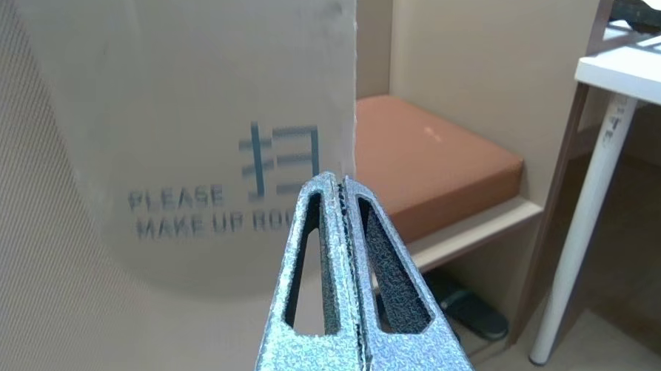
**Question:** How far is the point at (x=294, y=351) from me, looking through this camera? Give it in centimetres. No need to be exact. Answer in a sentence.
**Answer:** From where the picture was taken, the point at (x=294, y=351) is about 8 cm away.

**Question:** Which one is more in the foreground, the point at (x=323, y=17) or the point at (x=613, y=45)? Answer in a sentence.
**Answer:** Looking at the point at (x=323, y=17) and the point at (x=613, y=45), the camera sits closer to the point at (x=323, y=17).

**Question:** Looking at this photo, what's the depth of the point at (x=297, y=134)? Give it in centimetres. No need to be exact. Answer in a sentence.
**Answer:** The z-distance from the camera to the point at (x=297, y=134) is 15 cm.

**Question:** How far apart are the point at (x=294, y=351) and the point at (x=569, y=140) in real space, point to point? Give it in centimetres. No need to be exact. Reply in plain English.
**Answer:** Straight-line distance, the point at (x=294, y=351) to the point at (x=569, y=140): 93 cm.

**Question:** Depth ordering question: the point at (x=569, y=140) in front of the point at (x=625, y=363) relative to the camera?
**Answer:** yes

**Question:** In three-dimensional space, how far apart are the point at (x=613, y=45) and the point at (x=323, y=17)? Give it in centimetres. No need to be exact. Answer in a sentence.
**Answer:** The straight-line distance between the point at (x=613, y=45) and the point at (x=323, y=17) is 86 cm.

